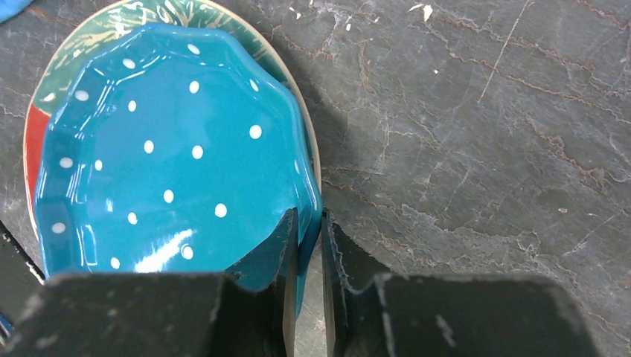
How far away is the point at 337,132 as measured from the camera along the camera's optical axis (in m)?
0.187

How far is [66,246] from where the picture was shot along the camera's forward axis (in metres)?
0.208

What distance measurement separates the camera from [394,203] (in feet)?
0.595

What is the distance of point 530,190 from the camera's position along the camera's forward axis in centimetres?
16.2

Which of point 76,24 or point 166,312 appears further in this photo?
point 76,24

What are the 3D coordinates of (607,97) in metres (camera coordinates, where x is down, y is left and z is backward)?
(-0.038, -0.138, -0.150)

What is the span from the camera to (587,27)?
15.0 centimetres

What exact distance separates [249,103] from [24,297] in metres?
0.275

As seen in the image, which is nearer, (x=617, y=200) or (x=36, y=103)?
(x=617, y=200)

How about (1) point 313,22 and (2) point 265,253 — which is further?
(1) point 313,22

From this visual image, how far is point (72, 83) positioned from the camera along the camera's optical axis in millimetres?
193

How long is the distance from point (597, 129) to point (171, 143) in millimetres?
219

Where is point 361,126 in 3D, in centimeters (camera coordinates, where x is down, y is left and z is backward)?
(-3.0, -2.7, -18.3)

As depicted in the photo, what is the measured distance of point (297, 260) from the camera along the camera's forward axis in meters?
0.123

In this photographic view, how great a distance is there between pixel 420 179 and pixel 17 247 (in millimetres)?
328

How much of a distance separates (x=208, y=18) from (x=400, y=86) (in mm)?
111

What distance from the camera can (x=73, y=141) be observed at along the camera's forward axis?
0.207 metres
